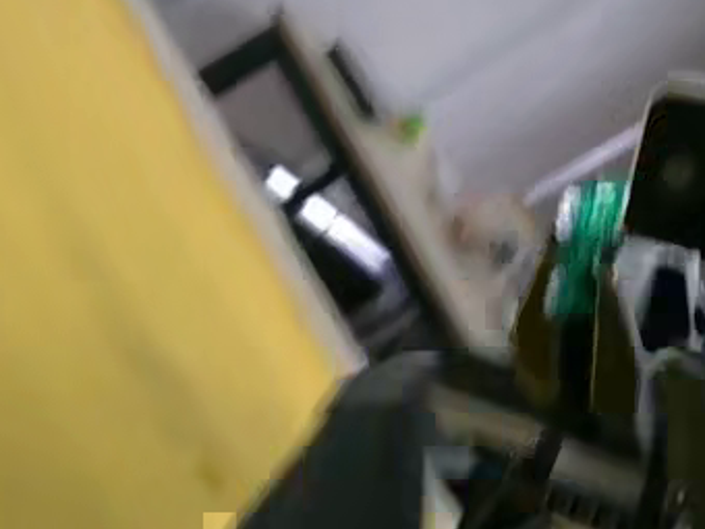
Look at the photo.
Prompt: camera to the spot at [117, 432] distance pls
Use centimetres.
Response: About 32.9cm.

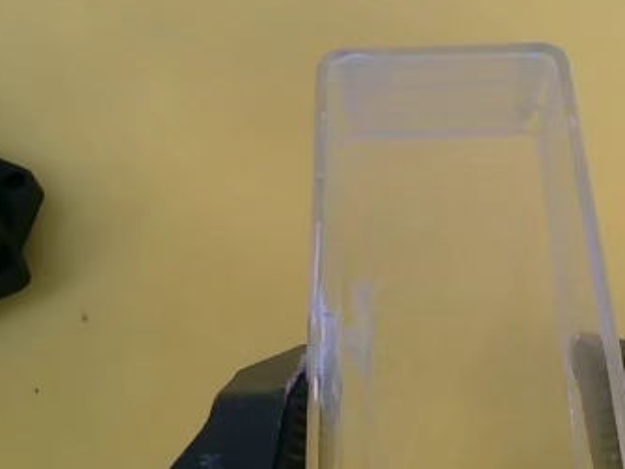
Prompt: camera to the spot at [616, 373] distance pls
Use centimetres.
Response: About 8.1cm.

